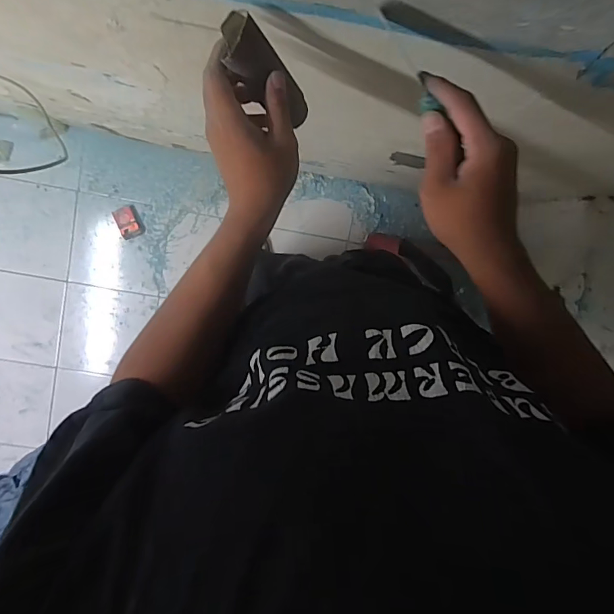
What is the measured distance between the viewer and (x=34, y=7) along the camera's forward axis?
0.446m

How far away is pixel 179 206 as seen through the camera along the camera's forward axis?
146.5 cm

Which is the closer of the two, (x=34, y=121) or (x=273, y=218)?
(x=273, y=218)

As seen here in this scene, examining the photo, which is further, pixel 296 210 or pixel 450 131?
pixel 296 210

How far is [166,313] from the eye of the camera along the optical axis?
0.418 m

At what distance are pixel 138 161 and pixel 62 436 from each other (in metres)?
1.236

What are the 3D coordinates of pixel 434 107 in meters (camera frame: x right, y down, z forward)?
(0.102, -0.159, 0.342)

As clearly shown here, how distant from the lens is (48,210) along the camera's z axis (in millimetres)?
1426

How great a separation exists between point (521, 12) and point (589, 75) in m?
0.125

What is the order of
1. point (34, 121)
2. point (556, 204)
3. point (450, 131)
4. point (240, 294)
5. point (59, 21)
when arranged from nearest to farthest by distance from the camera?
1. point (450, 131)
2. point (240, 294)
3. point (59, 21)
4. point (556, 204)
5. point (34, 121)

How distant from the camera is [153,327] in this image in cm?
41.8

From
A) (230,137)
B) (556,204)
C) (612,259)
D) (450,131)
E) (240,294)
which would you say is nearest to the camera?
(450,131)

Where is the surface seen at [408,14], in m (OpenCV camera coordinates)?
(0.082, -0.234, 0.339)

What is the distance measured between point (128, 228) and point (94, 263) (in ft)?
0.541

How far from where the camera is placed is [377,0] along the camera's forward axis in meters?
0.321

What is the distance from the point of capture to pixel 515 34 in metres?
0.340

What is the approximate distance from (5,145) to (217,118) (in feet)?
4.626

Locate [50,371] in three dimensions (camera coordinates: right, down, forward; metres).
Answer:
(-0.861, 0.212, 1.498)

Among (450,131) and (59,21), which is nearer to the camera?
(450,131)

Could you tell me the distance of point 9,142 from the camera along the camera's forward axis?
1405 mm

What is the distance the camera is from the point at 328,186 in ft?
4.846

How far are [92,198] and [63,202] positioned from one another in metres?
0.094

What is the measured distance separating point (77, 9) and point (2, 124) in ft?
4.174
